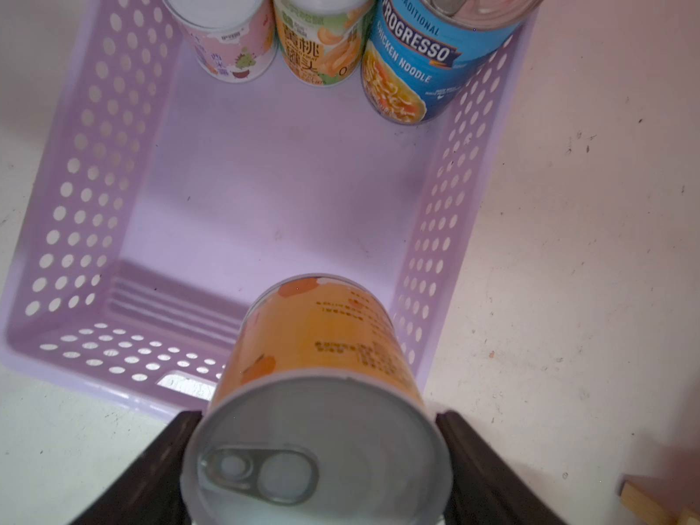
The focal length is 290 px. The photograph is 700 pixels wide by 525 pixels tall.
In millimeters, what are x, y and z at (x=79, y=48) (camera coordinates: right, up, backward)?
(-166, 122, -166)

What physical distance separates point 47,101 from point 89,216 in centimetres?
12.0

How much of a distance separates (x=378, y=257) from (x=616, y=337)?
0.240 meters

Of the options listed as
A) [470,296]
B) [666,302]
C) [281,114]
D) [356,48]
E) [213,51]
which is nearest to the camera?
[213,51]

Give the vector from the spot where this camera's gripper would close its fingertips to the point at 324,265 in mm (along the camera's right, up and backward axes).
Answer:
(-16, 48, -164)

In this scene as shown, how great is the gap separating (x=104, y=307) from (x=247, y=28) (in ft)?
0.771

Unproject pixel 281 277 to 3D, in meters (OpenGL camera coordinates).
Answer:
(-0.062, -0.012, -0.254)

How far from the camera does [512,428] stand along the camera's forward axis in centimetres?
28.8

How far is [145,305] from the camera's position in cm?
24.0

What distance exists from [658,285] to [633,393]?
98 mm

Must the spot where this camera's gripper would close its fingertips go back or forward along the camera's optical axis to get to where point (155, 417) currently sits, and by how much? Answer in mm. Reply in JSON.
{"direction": "forward", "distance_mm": 73}

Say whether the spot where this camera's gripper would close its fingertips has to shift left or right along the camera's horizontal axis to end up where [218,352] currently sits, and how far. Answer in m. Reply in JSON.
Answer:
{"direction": "left", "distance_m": 0.107}

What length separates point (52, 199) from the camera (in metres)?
0.168

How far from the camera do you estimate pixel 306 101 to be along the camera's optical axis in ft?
0.833

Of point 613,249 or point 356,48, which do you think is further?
point 613,249

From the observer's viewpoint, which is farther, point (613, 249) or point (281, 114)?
point (613, 249)

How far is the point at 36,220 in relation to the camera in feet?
0.530

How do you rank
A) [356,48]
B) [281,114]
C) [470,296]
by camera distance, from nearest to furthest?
[356,48]
[281,114]
[470,296]

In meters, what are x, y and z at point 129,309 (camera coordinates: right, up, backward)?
(-0.191, -0.037, -0.238)

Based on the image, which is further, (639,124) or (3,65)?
(639,124)

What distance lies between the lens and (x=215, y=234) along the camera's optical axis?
0.246m

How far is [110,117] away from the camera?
0.193m

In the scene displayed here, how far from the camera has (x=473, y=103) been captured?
0.227 meters

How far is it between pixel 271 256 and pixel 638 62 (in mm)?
382

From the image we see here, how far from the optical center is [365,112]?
26.1 cm

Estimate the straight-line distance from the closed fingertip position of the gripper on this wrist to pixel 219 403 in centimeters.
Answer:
3.6

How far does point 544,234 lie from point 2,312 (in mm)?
412
